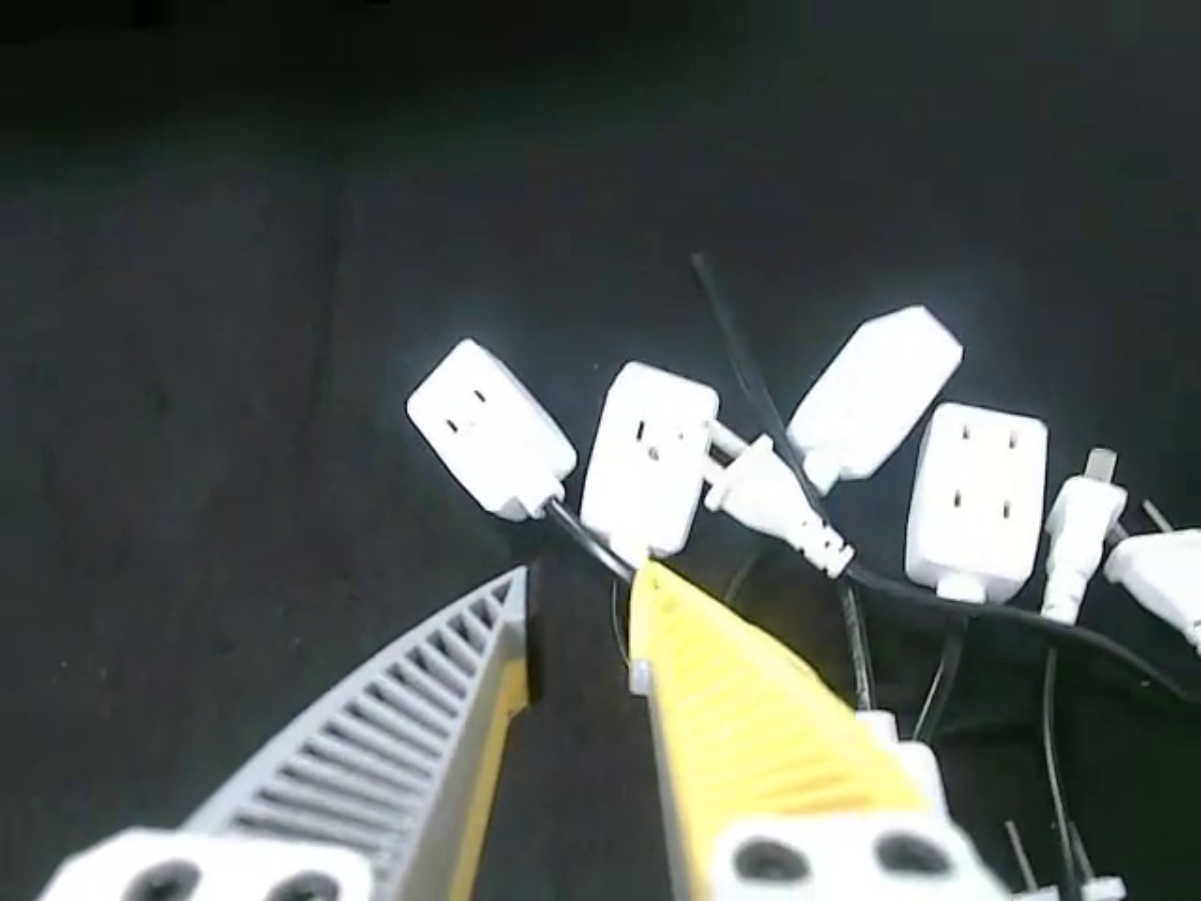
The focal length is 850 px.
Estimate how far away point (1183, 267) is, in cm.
27.2
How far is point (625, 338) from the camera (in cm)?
27.1
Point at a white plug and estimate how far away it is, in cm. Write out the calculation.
Pixel: (982, 464)
Edge pixels: (961, 600), (993, 411)
Apparent size = sqrt((993 - 961)^2 + (600 - 411)^2) = 192 px
True size: about 5.3 cm
Depth = focal length * true size / apparent size = 850 * 5.3 / 192 = 23.5 cm
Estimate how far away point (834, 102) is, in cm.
31.8
